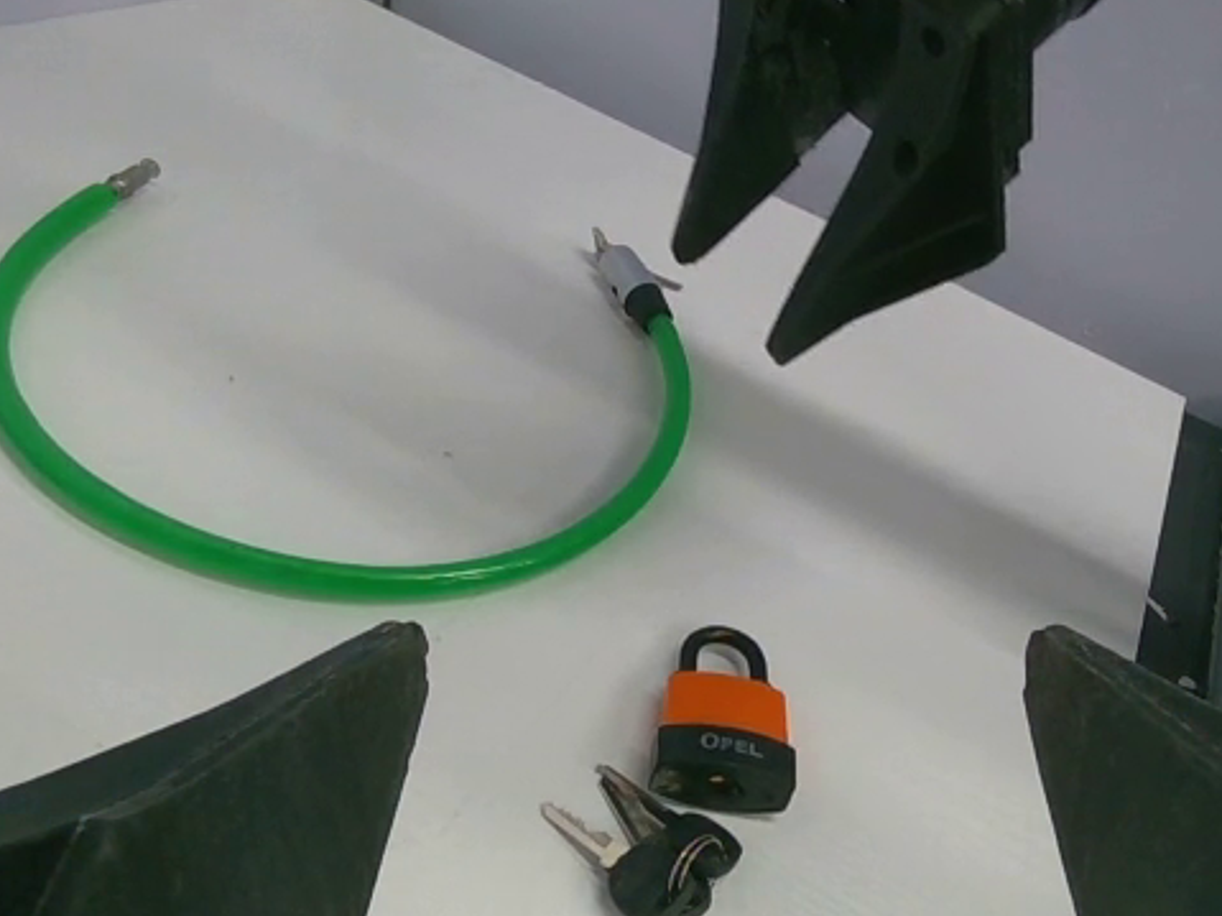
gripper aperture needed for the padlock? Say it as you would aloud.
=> forty-one millimetres
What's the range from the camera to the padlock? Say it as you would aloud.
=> three hundred ten millimetres
